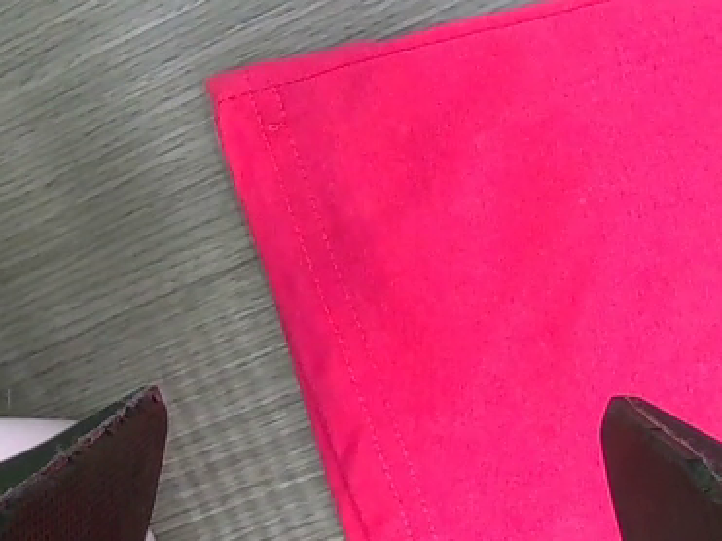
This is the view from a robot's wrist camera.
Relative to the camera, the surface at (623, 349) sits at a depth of 21 centimetres.
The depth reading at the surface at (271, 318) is 23 centimetres.
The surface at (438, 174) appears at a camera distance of 22 centimetres.
